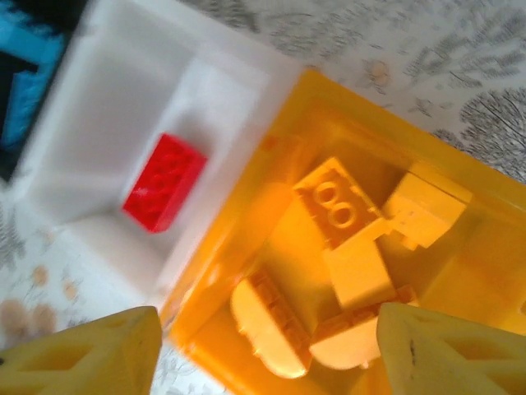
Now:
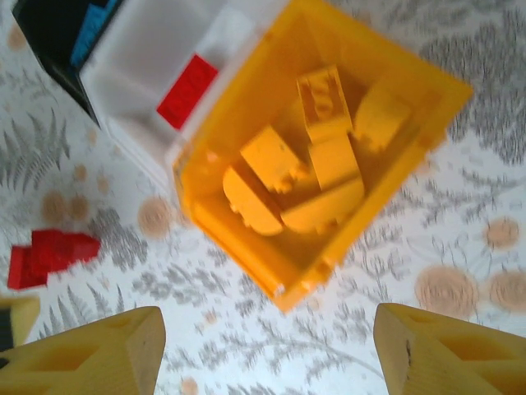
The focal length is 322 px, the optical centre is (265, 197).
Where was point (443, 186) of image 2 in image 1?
hidden
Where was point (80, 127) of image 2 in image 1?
[31, 219]
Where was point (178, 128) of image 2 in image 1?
[158, 232]
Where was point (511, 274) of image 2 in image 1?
out of view
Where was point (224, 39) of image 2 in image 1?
[199, 103]
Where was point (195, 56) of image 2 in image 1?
[163, 136]
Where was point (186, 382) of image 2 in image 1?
out of view
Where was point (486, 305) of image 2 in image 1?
out of view
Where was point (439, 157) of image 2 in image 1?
hidden
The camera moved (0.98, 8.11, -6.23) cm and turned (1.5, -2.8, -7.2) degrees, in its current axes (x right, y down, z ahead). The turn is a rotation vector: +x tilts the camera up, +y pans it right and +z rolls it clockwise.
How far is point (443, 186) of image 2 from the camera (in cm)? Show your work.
Match in image 1: hidden, so can't triangulate
Estimated depth ≈ 23.1 cm
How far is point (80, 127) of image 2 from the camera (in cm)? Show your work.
Match in image 1: (31, 219)
Lens distortion: small
Corrected for the turn = (31, 219) rotated by (-1.5, 2.8, 7.2) degrees = (53, 199)
Disparity in y = 199 - 127 = 72 px
Pixels from centre = 199 - 197 = 2 px
Depth = (focal length × move down - pixels from centre × move ahead) / disparity = (322 × 8.11 - 2 × (-6.23)) / 72 = (2611.42 - (-12.46)) / 72 = 2623.88 / 72 = 36.4 cm
